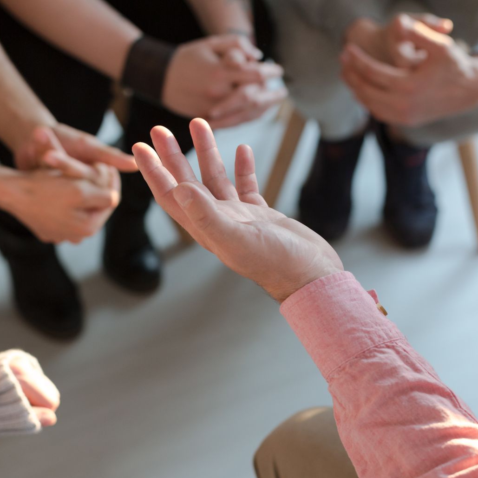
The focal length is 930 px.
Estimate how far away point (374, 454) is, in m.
0.74
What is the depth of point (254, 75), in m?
1.19
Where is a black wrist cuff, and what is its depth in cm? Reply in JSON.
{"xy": [147, 67], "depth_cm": 118.6}
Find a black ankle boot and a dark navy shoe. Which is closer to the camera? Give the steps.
Black ankle boot: at (40, 282), depth ≈ 138.9 cm
Dark navy shoe: at (406, 192), depth ≈ 153.1 cm
Depths: 138.9 < 153.1
Closer: black ankle boot
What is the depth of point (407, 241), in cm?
153.4
